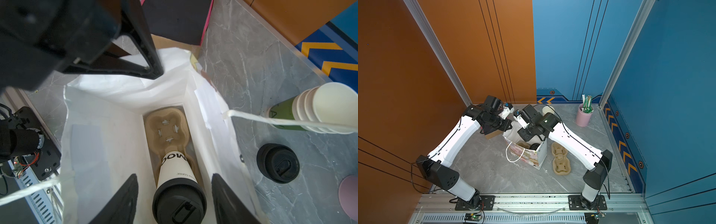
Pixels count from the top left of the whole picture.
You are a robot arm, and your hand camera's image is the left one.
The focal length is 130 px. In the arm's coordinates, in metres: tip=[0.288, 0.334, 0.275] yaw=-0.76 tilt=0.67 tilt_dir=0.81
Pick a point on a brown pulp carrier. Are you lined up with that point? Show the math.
Brown pulp carrier: at (167, 129)
Going straight down, the gripper lands at: (175, 152)
Error right in the picture ~ -0.025 m
Error up in the picture ~ 0.051 m
Picture right, in the arm's axes = (cos(yaw), sin(yaw)) = (cos(-0.76), sin(-0.76)) = (0.725, -0.689)
Picture up, in the arm's axes = (-sin(yaw), cos(yaw)) = (0.689, 0.725)
Move = error right * picture right + error up * picture up = -0.025 * (0.725, -0.689) + 0.051 * (0.689, 0.725) = (0.017, 0.054) m
Target = tip + move = (0.288, 0.334) + (0.017, 0.054) = (0.305, 0.388) m
Length of the move = sqrt(0.017**2 + 0.054**2) = 0.057 m
Lined up (within 0.02 m)? 0.057 >= 0.02, so no
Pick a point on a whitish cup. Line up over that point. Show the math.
Whitish cup: at (178, 171)
Going straight down, the gripper lands at: (175, 152)
Error right in the picture ~ 0.005 m
Error up in the picture ~ -0.023 m
Picture right, in the arm's axes = (cos(yaw), sin(yaw)) = (cos(-0.76), sin(-0.76)) = (0.725, -0.689)
Picture up, in the arm's axes = (-sin(yaw), cos(yaw)) = (0.689, 0.725)
Move = error right * picture right + error up * picture up = 0.005 * (0.725, -0.689) + (-0.023) * (0.689, 0.725) = (-0.012, -0.020) m
Target = tip + move = (0.288, 0.334) + (-0.012, -0.020) = (0.276, 0.314) m
Length of the move = sqrt((-0.012)**2 + (-0.020)**2) = 0.023 m
Already lined up (within 0.02 m)? 0.023 >= 0.02, so no
